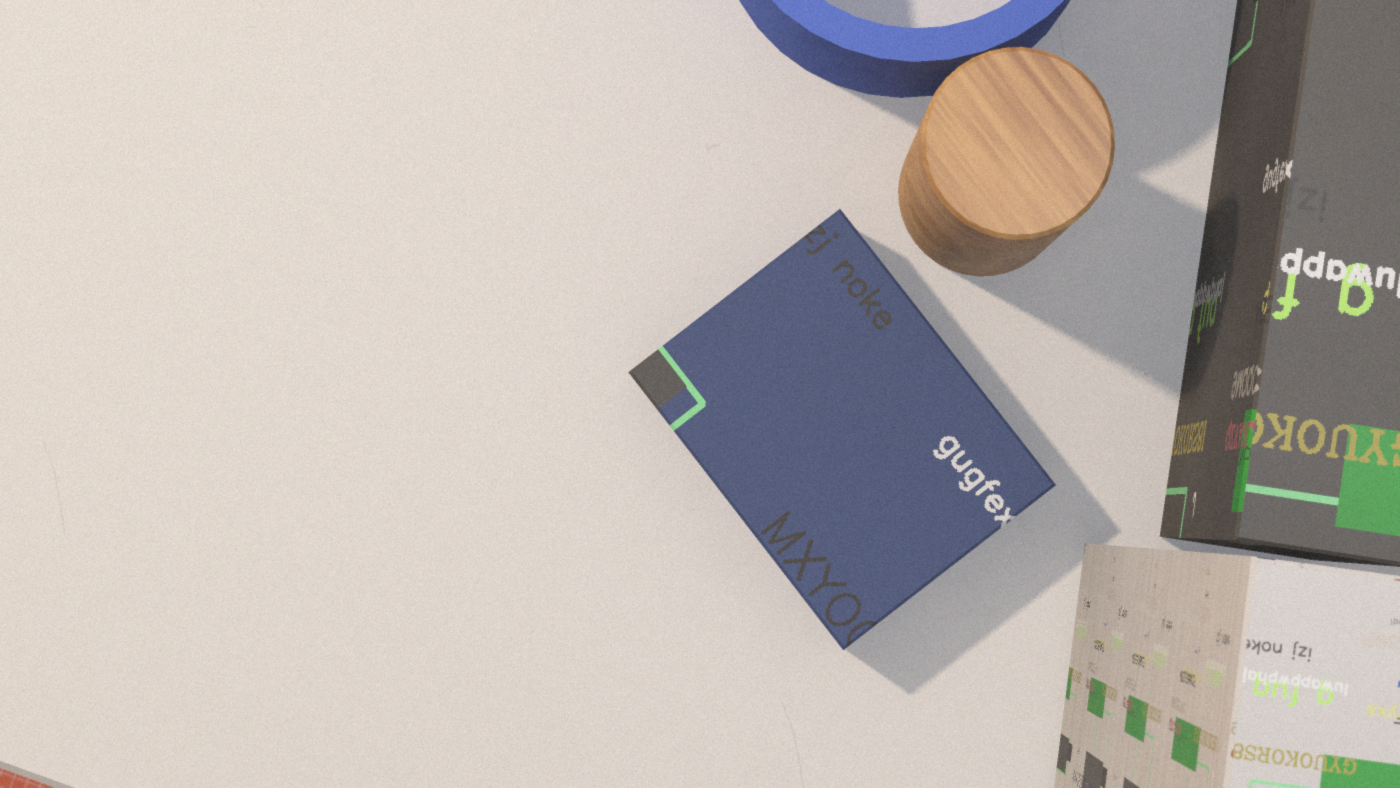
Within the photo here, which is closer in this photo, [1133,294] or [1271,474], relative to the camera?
[1271,474]

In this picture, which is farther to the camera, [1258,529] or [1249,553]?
[1249,553]

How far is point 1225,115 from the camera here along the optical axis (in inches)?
23.35

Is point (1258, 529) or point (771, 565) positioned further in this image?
point (771, 565)

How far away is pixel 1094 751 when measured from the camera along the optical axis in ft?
1.762

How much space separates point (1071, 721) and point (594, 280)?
15.4cm

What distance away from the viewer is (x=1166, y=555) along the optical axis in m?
0.479

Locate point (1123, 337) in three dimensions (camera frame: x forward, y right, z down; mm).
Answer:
(599, 101, -14)

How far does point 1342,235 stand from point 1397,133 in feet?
0.078

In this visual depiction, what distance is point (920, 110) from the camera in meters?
0.603

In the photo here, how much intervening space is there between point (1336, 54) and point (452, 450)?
8.90 inches

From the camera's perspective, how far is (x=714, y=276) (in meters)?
0.602

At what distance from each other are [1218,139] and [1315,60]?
90mm

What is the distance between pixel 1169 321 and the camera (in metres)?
0.599

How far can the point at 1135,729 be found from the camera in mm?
488

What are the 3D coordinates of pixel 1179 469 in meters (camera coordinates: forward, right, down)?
(0.582, 0.112, 0.018)

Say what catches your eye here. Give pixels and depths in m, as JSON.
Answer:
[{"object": "cylinder", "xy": [1005, 161], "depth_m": 0.520}]

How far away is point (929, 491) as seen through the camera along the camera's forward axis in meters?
0.577
